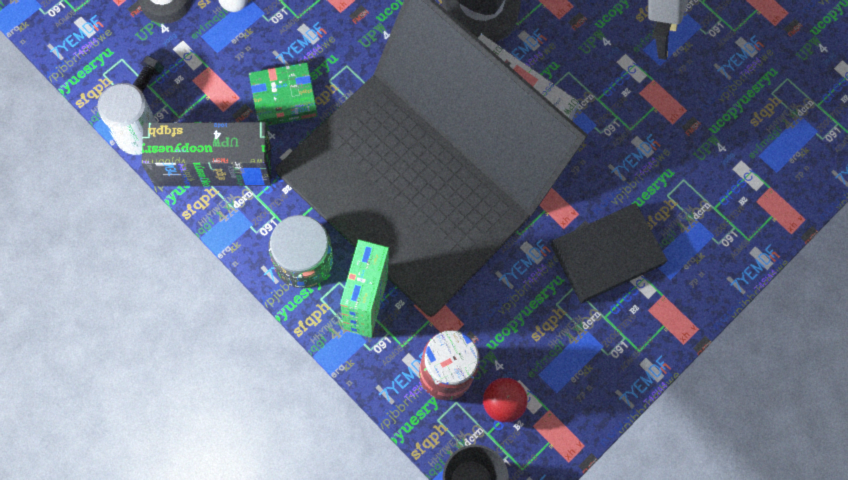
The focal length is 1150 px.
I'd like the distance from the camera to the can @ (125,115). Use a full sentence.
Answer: The camera sees the can @ (125,115) at a depth of 1.61 meters.
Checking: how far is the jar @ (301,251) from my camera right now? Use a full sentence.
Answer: The camera is separated from the jar @ (301,251) by 1.59 meters.
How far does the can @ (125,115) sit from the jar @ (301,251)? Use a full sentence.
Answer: Going straight from the jar @ (301,251) to the can @ (125,115) covers 0.31 meters.
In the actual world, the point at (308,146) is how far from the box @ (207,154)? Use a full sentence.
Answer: The distance from the point at (308,146) to the box @ (207,154) is 0.17 meters.
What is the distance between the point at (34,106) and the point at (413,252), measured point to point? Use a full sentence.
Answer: The point at (34,106) and the point at (413,252) are 1.42 meters apart.
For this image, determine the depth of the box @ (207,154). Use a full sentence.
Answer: The distance between the camera and the box @ (207,154) comes out to 1.62 meters.
